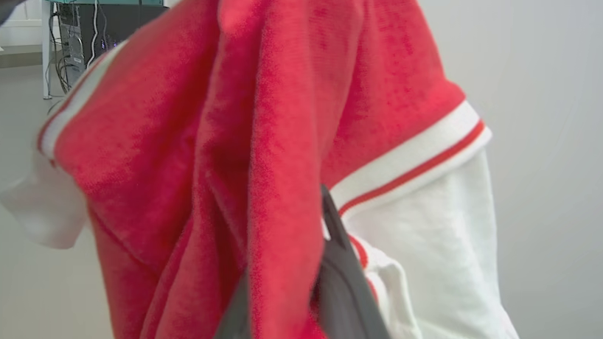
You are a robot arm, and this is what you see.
Input: Tell me how far into the scene pixel (537,276) sits, measured from the camera.
Output: ~23 inches.
Input: how far pixel (541,60) from pixel (587,113)
Output: ~4 inches.
Input: Need depth of pixel (529,205) from the camera.
Output: ~22 inches.
Input: From the camera's point of view, which is nearer: pixel (3,338) or pixel (524,93)?
Output: Pixel (524,93).
Input: How far from the camera would you say pixel (541,60) is?
Output: ~20 inches.
